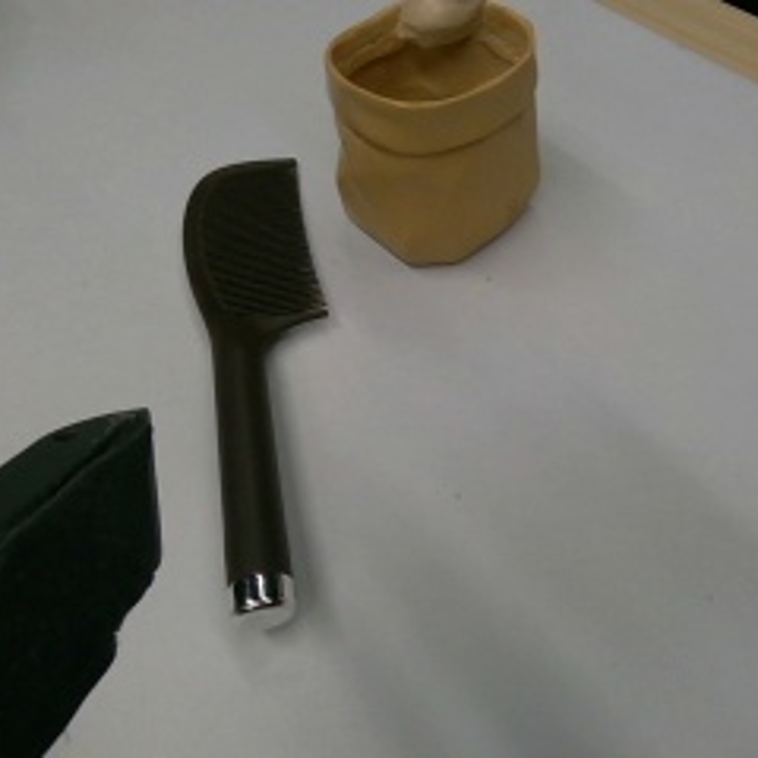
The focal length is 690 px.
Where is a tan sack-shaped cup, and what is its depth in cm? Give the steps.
Pixel: (462, 181)
Edge pixels: (341, 138), (534, 131)
Apparent size = √((534 - 341)² + (138 - 131)²) = 193 px
Actual size ≈ 7.3 cm
Depth = focal length × actual size / apparent size = 690 × 7.3 / 193 = 26.1 cm
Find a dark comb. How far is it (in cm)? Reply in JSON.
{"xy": [244, 235], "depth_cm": 29.0}
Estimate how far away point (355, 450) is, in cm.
23.9
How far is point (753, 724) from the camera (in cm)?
18.7
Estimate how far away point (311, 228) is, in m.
0.30
